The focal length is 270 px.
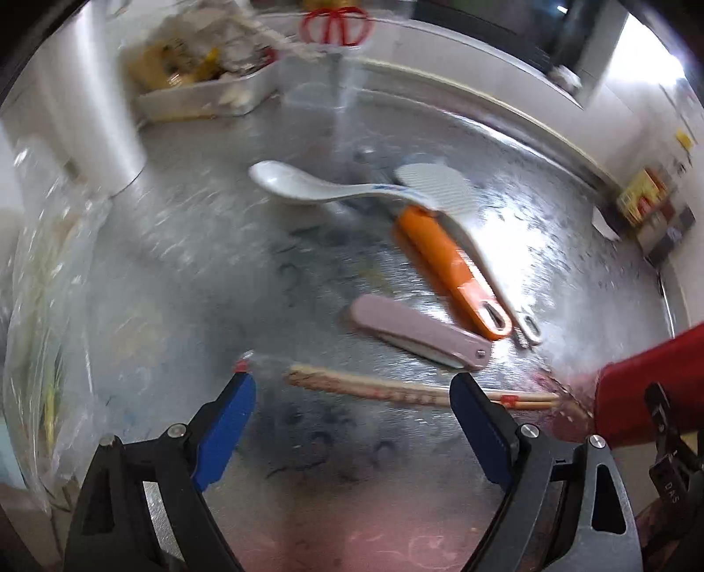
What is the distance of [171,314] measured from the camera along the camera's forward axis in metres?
0.15

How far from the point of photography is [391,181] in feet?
0.72

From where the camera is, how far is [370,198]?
205 millimetres

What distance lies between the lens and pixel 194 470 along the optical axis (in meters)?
0.05

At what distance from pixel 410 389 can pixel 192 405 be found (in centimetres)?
12.9

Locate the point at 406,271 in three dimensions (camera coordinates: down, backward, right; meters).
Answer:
(-0.021, -0.182, 0.038)

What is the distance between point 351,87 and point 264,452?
0.37 metres

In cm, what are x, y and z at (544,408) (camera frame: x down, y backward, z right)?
(7.9, -15.1, 14.3)

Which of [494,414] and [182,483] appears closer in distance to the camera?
[182,483]

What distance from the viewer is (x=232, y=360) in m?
0.15

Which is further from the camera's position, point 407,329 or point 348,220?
point 348,220

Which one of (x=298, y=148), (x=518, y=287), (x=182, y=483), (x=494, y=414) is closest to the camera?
(x=182, y=483)

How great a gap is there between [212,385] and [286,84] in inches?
12.66

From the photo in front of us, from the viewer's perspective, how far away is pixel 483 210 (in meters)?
0.22

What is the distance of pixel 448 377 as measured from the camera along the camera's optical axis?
0.16m

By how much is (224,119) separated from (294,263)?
0.763ft

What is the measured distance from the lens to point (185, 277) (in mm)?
162
